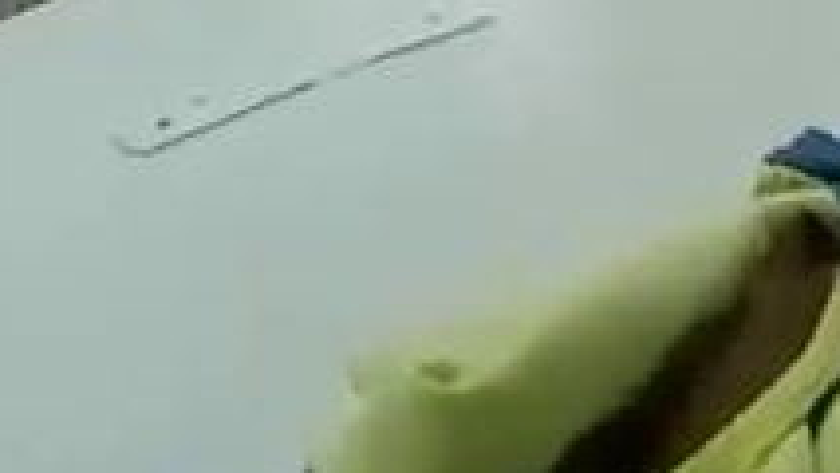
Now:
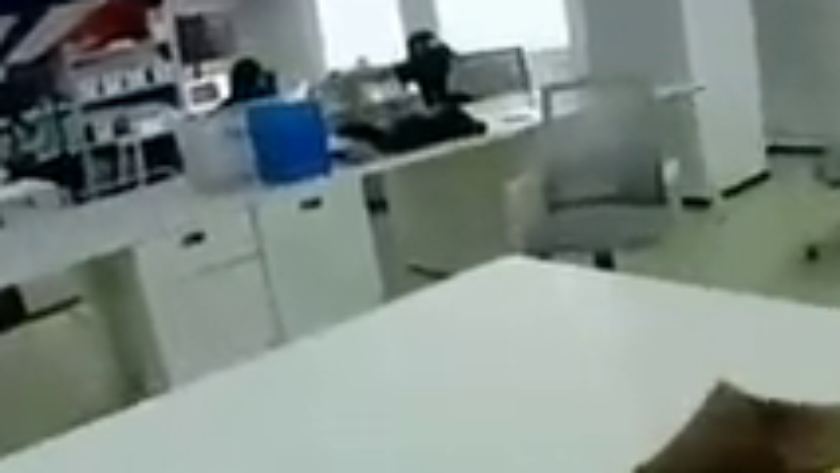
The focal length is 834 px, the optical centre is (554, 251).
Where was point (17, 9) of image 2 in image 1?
out of view
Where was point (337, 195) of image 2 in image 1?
out of view
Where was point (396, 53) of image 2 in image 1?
out of view
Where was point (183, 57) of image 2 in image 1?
out of view
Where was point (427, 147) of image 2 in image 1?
out of view
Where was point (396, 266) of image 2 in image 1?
out of view
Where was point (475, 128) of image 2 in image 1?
out of view
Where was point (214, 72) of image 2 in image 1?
out of view
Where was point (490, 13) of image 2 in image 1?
out of view
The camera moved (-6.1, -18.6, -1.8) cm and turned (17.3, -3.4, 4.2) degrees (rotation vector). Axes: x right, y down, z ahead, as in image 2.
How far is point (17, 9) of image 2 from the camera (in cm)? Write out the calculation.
Same point in image 1: out of view, so can't triangulate
Estimated depth ≈ 545.2 cm
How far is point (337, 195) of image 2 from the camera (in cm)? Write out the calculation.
Same point in image 1: out of view, so can't triangulate
Estimated depth ≈ 255.0 cm
